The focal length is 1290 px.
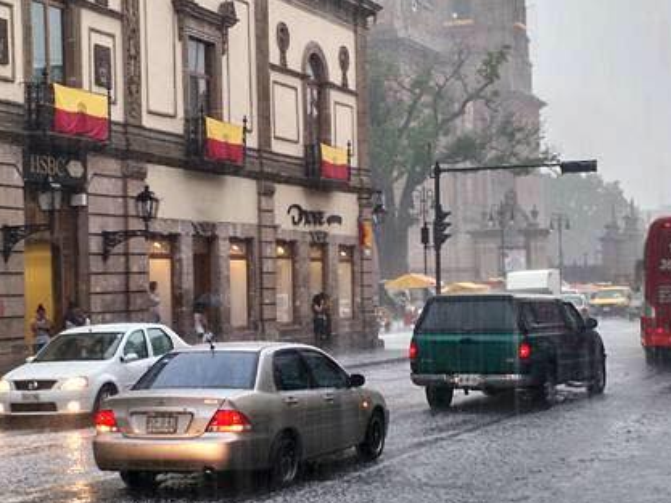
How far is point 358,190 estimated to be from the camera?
43653mm

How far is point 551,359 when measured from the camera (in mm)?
21467

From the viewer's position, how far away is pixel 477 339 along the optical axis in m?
20.9

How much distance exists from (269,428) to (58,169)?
17.1 meters

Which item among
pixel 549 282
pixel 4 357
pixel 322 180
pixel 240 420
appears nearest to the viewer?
pixel 240 420

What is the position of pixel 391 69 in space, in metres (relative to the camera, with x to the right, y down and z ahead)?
(3.21, -10.34, 73.93)

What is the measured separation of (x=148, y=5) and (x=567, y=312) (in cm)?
1451

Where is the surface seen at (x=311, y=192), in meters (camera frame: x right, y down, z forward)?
(-0.76, -1.85, 40.39)

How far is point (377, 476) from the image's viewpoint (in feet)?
44.0

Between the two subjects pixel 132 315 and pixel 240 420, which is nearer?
pixel 240 420

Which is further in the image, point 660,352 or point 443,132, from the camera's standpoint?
point 443,132

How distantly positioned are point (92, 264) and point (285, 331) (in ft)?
33.1

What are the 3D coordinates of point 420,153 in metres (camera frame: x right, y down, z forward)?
(4.73, -5.44, 71.85)

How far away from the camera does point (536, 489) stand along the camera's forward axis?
12.4 meters

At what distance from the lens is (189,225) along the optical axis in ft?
109

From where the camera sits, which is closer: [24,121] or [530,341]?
[530,341]

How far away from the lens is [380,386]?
27.3m

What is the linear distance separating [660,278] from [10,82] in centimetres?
1496

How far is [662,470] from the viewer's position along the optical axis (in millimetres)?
13657

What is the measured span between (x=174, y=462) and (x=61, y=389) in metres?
8.56

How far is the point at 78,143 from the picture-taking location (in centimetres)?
2828

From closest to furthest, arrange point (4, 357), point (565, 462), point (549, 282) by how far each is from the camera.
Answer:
point (565, 462) → point (4, 357) → point (549, 282)

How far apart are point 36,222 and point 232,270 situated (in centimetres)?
847
